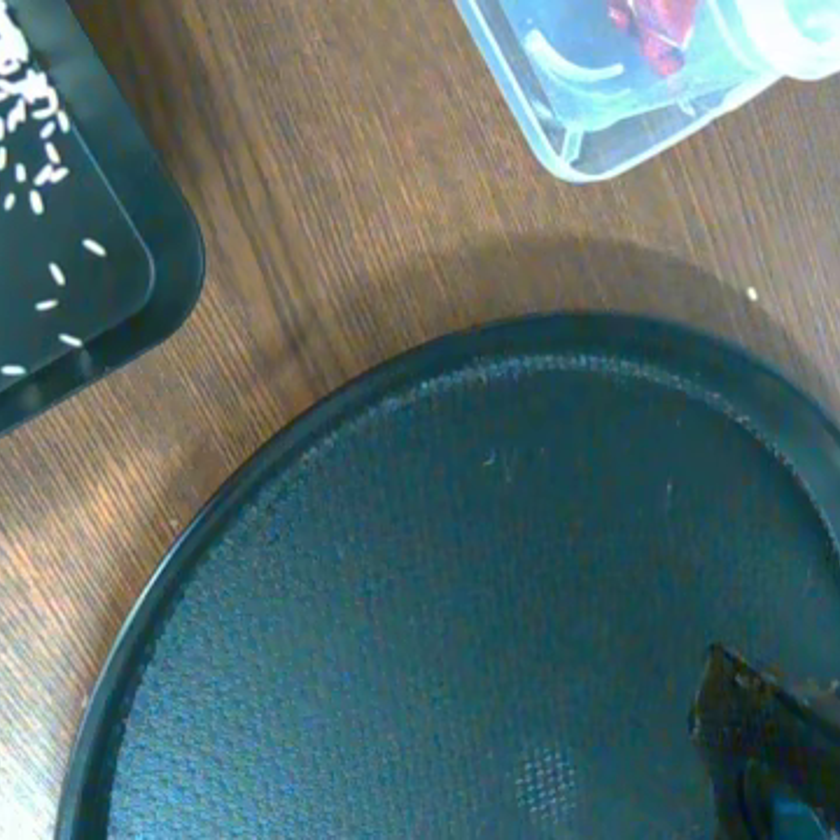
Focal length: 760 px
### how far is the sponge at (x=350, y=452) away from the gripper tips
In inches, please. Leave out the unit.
no sponge visible

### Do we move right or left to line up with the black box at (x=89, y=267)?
left

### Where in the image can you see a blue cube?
blue cube not found

